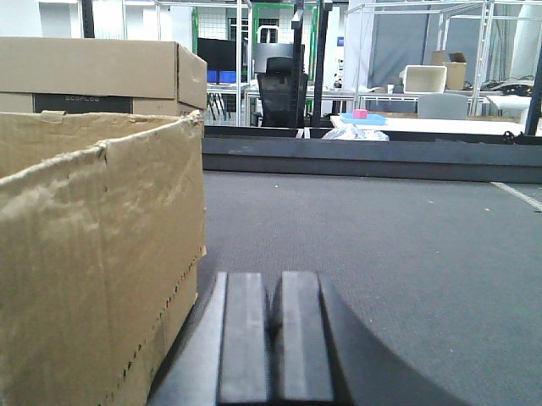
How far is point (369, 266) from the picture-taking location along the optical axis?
1.772 feet

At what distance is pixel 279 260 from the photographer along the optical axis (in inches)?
21.61

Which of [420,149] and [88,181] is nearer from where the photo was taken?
[88,181]

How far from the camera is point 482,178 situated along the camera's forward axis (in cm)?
99.8

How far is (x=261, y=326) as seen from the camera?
0.086 m

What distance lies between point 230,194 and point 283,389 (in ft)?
2.524

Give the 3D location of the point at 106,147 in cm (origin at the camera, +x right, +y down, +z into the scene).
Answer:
(-8.1, -2.1, 20.7)

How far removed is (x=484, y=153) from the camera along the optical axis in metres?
0.985

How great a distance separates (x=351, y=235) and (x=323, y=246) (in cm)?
6.5

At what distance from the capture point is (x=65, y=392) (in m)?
0.177

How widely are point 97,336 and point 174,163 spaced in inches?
5.73

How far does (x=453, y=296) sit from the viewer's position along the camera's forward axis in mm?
471

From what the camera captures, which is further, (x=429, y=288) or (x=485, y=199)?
(x=485, y=199)

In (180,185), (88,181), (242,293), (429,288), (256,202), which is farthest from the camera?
(256,202)

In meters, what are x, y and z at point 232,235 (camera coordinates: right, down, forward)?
(-0.059, 0.069, 0.633)

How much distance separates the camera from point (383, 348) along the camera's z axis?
79 mm

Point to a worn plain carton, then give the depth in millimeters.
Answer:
[94,255], 197 millimeters

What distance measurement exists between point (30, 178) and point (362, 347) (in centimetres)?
12.6
